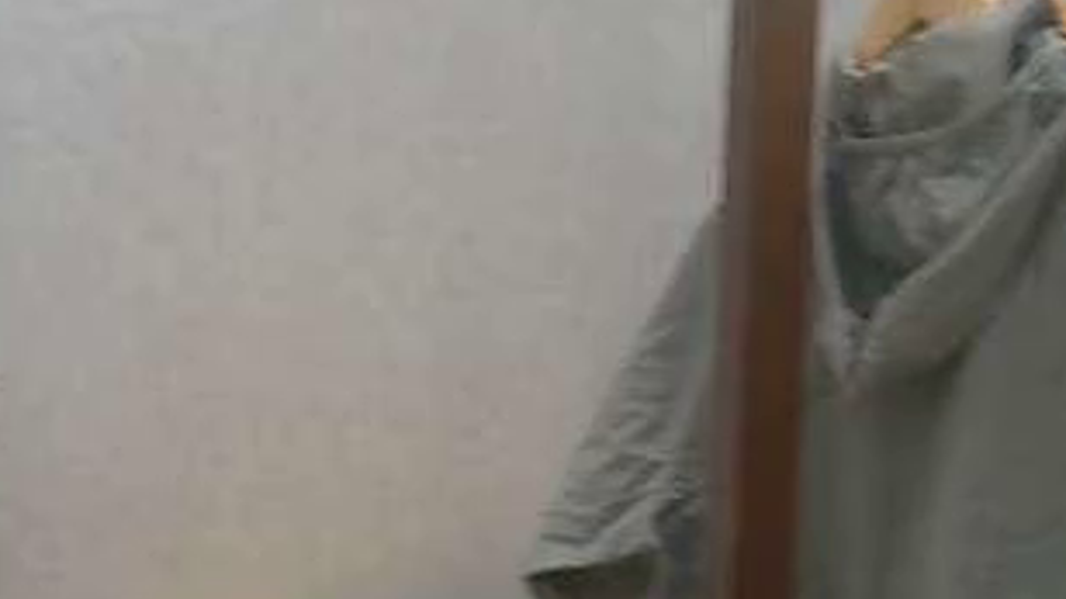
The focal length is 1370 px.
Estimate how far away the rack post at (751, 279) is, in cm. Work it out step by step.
True size ~ 4.4 cm
Edges: (721, 278), (807, 282)
Size in the image = sqrt((807 - 721)**2 + (282 - 278)**2) = 86 px
Depth = focal length * true size / size in the image = 1370 * 4.4 / 86 = 70.1 cm
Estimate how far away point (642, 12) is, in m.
2.50
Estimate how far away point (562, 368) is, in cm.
247.9
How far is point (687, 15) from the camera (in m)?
2.57
